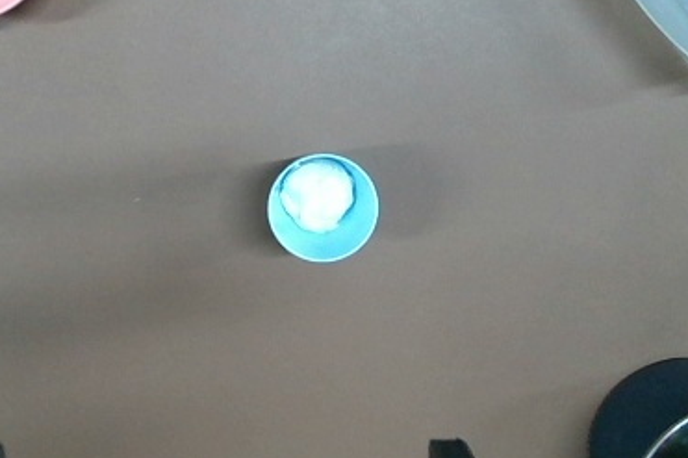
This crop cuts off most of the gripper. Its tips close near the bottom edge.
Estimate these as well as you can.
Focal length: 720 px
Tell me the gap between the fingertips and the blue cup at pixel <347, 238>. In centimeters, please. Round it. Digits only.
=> 40
